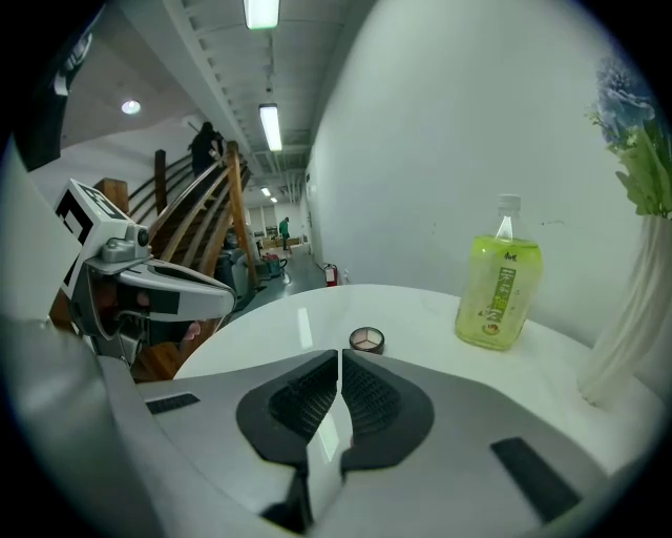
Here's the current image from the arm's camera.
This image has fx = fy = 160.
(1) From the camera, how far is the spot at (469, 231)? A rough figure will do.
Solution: about 34 cm
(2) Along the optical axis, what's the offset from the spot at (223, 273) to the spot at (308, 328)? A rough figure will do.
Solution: about -129 cm
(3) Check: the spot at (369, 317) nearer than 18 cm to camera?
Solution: no
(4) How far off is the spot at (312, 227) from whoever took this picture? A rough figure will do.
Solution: about 296 cm
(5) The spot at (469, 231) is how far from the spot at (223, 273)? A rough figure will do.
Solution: about 209 cm
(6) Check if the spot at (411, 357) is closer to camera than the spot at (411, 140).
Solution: yes
